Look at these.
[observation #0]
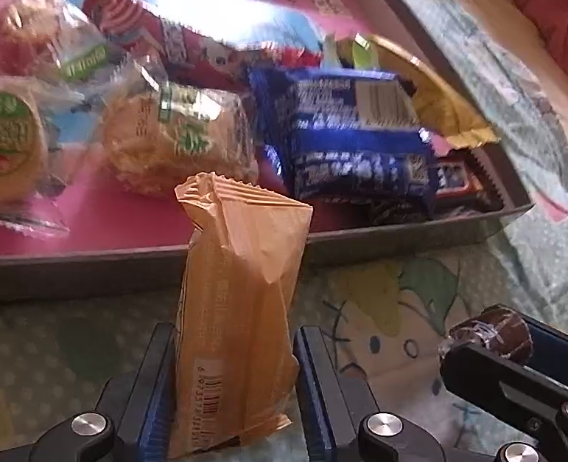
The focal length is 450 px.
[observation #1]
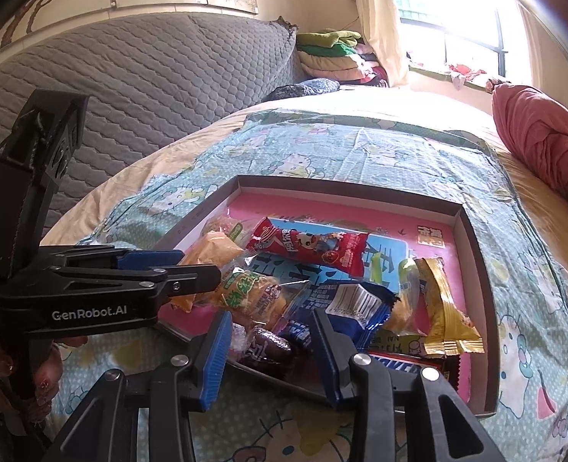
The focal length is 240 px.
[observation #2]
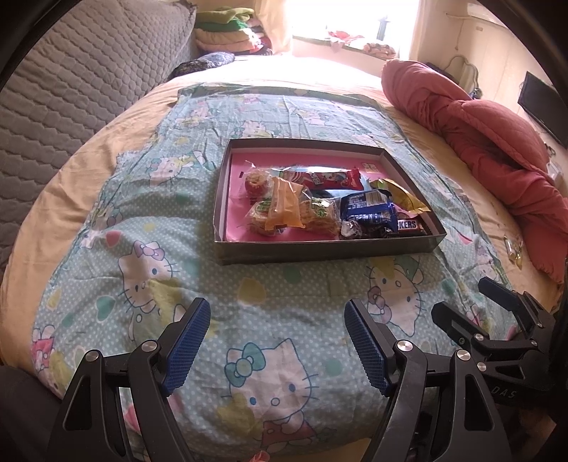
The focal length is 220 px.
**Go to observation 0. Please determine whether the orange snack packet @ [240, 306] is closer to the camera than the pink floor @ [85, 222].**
yes

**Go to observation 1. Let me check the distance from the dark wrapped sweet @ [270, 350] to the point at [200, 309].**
8.9 cm

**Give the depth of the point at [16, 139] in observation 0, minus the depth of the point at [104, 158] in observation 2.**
-20.6 cm

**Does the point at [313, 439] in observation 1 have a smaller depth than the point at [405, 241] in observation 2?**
yes

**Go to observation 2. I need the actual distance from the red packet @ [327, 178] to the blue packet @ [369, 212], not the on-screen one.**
7.9 cm

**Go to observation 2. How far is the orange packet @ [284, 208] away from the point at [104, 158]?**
40.5 cm

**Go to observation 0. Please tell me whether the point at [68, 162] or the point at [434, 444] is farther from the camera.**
the point at [68, 162]

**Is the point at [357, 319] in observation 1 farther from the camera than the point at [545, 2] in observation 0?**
no

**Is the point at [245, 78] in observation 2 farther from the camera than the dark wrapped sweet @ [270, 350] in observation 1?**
yes

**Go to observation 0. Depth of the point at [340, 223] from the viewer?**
18.2 cm

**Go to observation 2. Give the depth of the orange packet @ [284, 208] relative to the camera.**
22.2 cm

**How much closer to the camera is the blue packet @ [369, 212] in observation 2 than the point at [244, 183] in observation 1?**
8.4 cm

